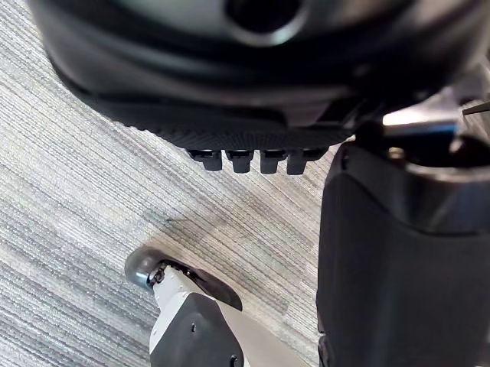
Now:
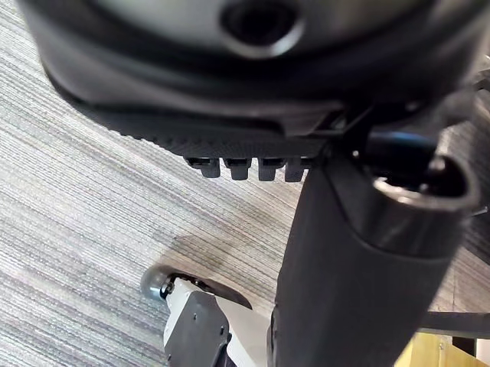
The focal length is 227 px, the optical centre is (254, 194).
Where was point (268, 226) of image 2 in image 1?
[268, 220]
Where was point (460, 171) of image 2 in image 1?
on the gripper
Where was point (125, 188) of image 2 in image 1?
[115, 156]
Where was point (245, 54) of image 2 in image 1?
moved
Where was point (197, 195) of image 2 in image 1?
[196, 175]
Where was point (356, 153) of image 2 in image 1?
moved
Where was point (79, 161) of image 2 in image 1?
[64, 116]
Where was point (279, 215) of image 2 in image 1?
[280, 210]
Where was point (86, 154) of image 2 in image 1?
[73, 109]
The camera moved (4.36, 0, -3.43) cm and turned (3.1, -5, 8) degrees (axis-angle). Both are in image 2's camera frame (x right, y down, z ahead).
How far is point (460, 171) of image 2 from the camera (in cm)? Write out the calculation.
In image 1: it moves with the camera, so can't triangulate
Estimated depth ≈ 4.7 cm
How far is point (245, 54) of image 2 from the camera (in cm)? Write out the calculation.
In image 1: it moved, so can't triangulate
Estimated depth ≈ 4.0 cm
